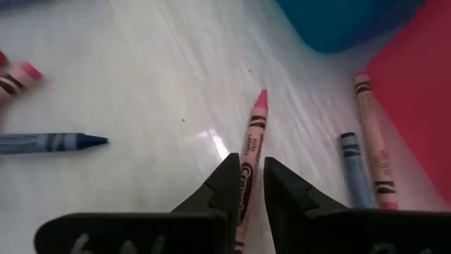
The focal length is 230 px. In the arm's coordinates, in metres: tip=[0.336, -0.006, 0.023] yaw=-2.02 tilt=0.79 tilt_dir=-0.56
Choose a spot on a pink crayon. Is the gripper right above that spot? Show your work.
Pink crayon: pixel (251, 144)
Spot straight below the gripper: (247, 168)
Error right in the picture ≈ 0.002 m
Error up in the picture ≈ 0.012 m
Picture right, in the arm's axes = (cos(yaw), sin(yaw)) = (cos(-2.02), sin(-2.02)) = (-0.434, -0.901)
Picture up, in the arm's axes = (-sin(yaw), cos(yaw)) = (0.901, -0.434)
Move = error right × picture right + error up × picture up = 0.002 × (-0.434, -0.901) + 0.012 × (0.901, -0.434) = (0.010, -0.007) m
New position = tip + move = (0.336, -0.006) + (0.010, -0.007) = (0.346, -0.013) m
Length of the move = √(0.010² + (-0.007)²) = 0.012 m
Lined up (within 0.02 m)? 0.012 < 0.02, so yes
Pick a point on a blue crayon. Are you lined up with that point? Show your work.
Blue crayon: pixel (52, 143)
Spot straight below the gripper: (247, 168)
Error right in the picture ≈ -0.086 m
Error up in the picture ≈ 0.004 m
Picture right, in the arm's axes = (cos(yaw), sin(yaw)) = (cos(-2.02), sin(-2.02)) = (-0.434, -0.901)
Picture up, in the arm's axes = (-sin(yaw), cos(yaw)) = (0.901, -0.434)
Move = error right × picture right + error up × picture up = -0.086 × (-0.434, -0.901) + 0.004 × (0.901, -0.434) = (0.041, 0.076) m
New position = tip + move = (0.336, -0.006) + (0.041, 0.076) = (0.377, 0.070) m
Length of the move = √(0.041² + 0.076²) = 0.086 m
Lined up (within 0.02 m)? 0.086 ≥ 0.02, so no
